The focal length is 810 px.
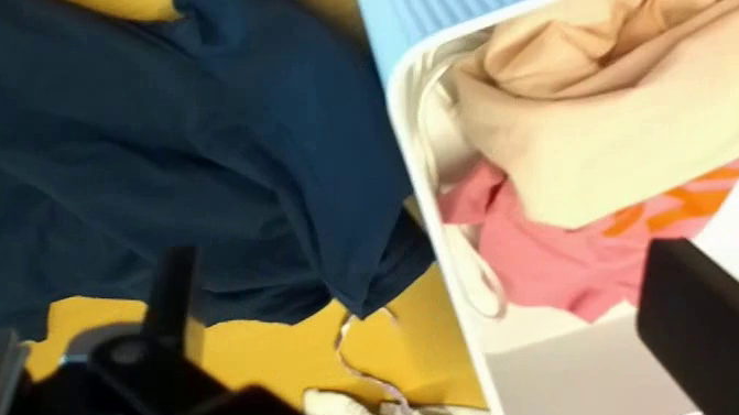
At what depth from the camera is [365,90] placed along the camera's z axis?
0.452m

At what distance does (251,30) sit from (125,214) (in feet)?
0.464

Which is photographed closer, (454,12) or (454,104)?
(454,12)

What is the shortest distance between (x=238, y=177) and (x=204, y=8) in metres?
0.113

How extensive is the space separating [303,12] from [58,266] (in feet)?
0.774

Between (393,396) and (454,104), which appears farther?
(393,396)

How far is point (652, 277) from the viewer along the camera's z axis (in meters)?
0.166

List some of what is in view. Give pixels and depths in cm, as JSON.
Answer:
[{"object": "pink cloth", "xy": [556, 251], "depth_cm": 54.6}, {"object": "dark blue cloth", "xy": [72, 109], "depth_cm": 45.1}, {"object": "folded peach cloth", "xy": [677, 109], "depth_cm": 42.0}]

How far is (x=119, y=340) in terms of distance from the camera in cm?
11.4

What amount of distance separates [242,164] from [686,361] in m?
0.365

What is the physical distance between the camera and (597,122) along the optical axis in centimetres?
42.3

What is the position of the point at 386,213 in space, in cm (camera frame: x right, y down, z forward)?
(0.9, 0.3, 46.8)

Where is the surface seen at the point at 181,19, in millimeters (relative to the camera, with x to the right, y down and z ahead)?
(-105, -105, 440)

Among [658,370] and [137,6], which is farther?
[658,370]

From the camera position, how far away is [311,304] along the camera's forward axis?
0.564 m

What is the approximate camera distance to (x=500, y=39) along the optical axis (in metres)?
0.424

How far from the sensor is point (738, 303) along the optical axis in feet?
0.458

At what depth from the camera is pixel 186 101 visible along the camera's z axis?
18.33 inches
